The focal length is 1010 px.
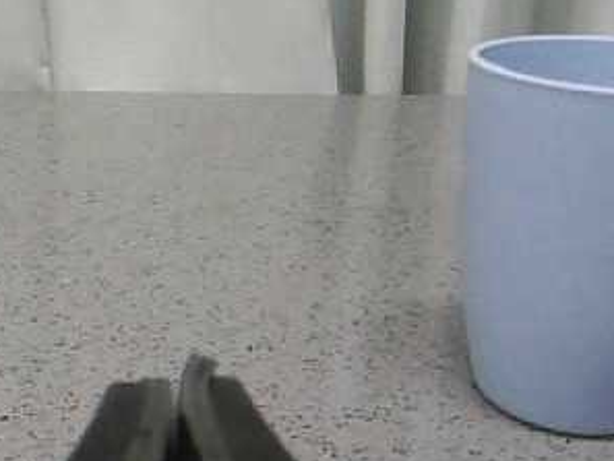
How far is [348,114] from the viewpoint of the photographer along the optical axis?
0.647 metres

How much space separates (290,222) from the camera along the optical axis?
46.6cm

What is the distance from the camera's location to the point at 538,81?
27.0 cm

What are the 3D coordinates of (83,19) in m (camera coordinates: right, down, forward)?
(-0.149, -0.142, 0.666)

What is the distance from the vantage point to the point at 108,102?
2.141ft

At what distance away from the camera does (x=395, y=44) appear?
0.703 meters

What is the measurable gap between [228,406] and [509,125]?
188 millimetres

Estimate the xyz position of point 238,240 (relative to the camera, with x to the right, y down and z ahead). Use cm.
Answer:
(-2.9, 0.5, 44.0)

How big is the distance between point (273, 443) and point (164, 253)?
0.324m

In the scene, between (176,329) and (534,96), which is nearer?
(534,96)

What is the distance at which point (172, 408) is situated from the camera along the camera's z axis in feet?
0.371

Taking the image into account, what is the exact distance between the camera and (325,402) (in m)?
0.319

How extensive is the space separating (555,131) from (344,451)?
0.106m

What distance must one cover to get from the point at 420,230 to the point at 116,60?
30.0 cm

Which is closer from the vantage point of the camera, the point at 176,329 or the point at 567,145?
the point at 567,145

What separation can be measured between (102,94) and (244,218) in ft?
0.813

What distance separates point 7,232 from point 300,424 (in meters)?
0.189

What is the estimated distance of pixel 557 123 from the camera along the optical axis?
27.0cm

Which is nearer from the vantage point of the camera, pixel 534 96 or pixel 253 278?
pixel 534 96

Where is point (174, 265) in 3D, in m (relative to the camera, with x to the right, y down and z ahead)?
(-0.054, 0.014, 0.409)

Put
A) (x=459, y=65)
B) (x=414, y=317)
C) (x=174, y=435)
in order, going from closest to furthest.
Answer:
(x=174, y=435)
(x=414, y=317)
(x=459, y=65)

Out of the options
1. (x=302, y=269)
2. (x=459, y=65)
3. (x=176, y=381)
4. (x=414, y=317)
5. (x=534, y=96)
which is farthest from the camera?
(x=459, y=65)

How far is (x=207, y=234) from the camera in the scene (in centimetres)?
44.3
